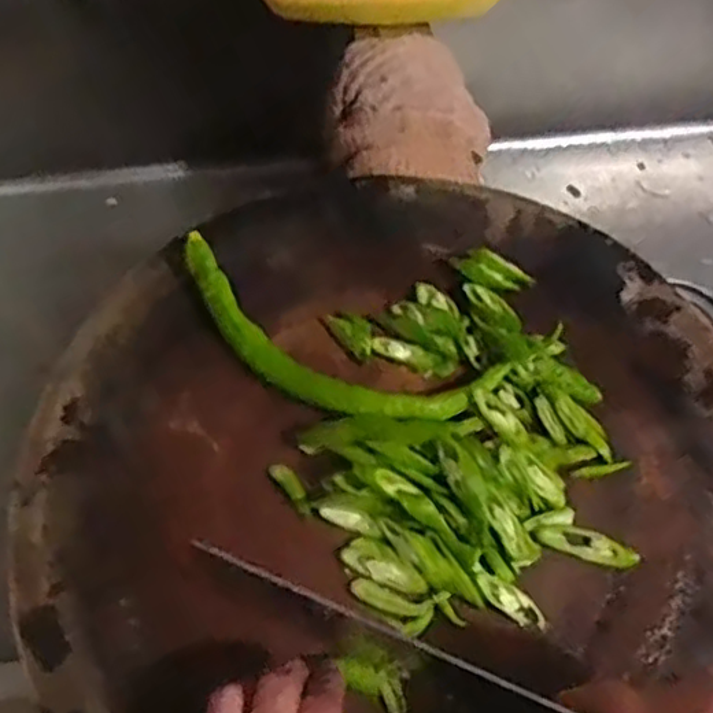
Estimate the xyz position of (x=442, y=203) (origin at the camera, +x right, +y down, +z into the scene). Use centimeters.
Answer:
(5.5, -9.9, 52.9)

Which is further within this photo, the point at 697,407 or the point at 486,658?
the point at 697,407

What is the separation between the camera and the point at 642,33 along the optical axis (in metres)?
0.859

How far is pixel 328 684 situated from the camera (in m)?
0.380

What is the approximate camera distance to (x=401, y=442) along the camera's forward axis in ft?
1.458

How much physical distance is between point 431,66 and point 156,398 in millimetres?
322

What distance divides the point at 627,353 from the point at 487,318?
0.089m

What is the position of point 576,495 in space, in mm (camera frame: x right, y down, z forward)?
(123, 78, 460)

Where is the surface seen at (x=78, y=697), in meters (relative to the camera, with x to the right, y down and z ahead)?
(-0.142, 0.174, 0.411)

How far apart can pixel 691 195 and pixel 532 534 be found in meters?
0.571

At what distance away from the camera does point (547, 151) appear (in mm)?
900

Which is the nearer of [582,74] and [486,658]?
[486,658]

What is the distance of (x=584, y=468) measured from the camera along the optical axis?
0.462 m

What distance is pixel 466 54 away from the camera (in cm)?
94.5

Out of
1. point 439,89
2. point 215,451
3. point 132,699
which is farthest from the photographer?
point 439,89

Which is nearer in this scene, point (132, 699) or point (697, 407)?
point (132, 699)

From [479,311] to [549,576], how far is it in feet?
0.507

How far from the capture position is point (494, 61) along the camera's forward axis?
3.087 feet

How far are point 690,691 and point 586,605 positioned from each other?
0.209 feet

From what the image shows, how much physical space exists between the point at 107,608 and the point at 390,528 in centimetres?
15.5

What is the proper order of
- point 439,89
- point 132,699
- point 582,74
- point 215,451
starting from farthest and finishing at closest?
point 582,74, point 439,89, point 215,451, point 132,699

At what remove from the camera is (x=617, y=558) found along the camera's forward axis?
1.462 feet

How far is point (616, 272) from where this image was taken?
1.685ft
